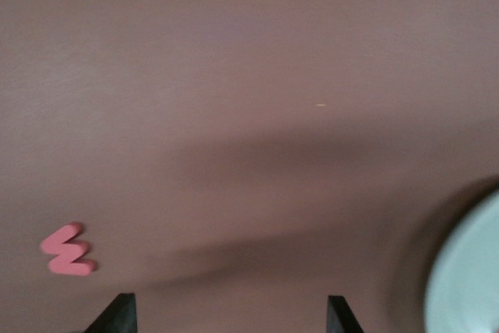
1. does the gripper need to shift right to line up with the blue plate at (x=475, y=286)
Yes
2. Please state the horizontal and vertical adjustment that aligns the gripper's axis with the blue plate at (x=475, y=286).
Right by 17.7 cm / down by 2.6 cm
